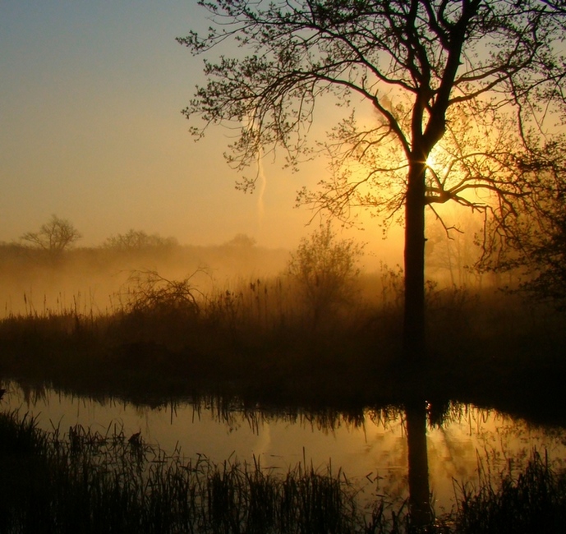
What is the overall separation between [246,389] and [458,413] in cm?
413

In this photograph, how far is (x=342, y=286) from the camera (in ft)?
62.0

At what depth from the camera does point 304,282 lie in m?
19.2

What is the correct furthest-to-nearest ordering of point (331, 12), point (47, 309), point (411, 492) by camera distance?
point (47, 309)
point (331, 12)
point (411, 492)

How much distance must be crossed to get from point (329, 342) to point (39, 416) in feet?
22.0

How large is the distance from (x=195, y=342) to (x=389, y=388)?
573cm

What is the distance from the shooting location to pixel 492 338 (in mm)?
14586

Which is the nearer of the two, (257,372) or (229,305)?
(257,372)

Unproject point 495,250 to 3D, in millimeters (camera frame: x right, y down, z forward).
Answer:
(4692, -353, 14070)

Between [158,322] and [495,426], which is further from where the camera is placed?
[158,322]

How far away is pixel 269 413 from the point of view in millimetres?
10664

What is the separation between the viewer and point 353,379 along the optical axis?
12773 mm

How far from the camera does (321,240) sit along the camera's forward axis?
19.2 meters

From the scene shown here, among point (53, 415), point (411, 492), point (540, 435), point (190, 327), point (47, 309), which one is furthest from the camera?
point (47, 309)

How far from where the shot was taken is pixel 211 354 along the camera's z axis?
14.7m

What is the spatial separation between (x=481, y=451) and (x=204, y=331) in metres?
9.86

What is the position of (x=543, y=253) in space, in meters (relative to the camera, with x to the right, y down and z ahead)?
(5.13, -0.27, 12.58)

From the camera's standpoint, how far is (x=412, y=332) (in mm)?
13648

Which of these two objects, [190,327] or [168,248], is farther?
[168,248]

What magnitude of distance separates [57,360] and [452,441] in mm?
10578

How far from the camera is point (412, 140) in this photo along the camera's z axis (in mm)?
13852

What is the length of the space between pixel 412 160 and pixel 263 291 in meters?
10.3

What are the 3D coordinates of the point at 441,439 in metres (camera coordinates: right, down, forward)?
(2.21, 2.40, 8.89)
